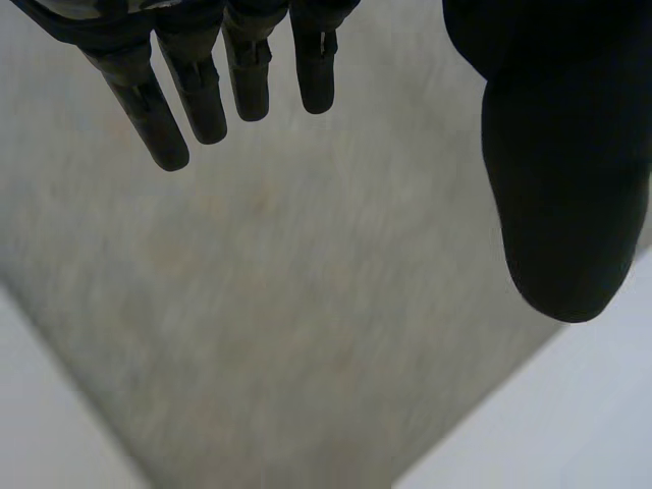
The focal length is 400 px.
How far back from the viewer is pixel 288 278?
52.3 centimetres

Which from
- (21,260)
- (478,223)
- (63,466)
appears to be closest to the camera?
(63,466)

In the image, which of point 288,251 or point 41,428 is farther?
point 288,251

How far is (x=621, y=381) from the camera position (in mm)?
391

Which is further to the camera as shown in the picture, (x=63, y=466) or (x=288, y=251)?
(x=288, y=251)

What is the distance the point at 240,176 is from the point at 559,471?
0.47 meters

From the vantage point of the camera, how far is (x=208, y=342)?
0.50 meters

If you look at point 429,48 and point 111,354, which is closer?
point 111,354

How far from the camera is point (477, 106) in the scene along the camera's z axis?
0.59 m

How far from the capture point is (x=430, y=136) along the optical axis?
57.2 centimetres

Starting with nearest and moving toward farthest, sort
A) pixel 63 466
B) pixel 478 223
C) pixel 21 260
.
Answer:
pixel 63 466
pixel 21 260
pixel 478 223

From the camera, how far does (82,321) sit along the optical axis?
1.581ft

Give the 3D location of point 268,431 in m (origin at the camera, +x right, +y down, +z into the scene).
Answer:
(-0.074, 0.230, 0.500)

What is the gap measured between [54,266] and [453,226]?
52.0 cm

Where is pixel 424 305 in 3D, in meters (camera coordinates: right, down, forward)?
(0.132, 0.078, 0.545)

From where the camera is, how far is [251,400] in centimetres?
50.1

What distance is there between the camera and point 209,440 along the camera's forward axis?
489mm

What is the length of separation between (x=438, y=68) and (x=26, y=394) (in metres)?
0.65

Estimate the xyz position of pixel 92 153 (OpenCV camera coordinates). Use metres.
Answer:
(-0.298, -0.120, 0.503)

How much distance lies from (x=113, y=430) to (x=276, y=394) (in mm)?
190

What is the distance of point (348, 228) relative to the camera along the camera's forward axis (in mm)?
541

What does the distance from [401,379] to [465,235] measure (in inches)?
8.54

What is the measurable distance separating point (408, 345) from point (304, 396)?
0.15 metres
